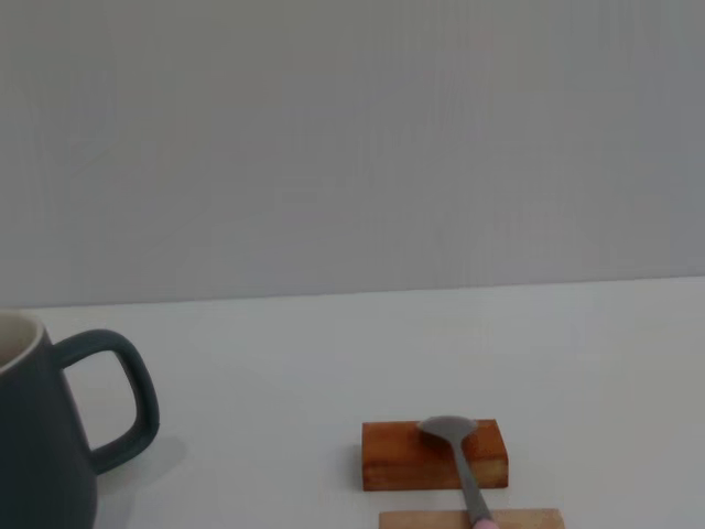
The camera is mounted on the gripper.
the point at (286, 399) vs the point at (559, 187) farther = The point at (559, 187).
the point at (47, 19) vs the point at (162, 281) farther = The point at (162, 281).
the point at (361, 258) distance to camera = 488 millimetres.
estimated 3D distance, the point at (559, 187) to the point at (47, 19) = 352 millimetres.
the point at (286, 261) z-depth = 488 millimetres.
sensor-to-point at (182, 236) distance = 479 millimetres.
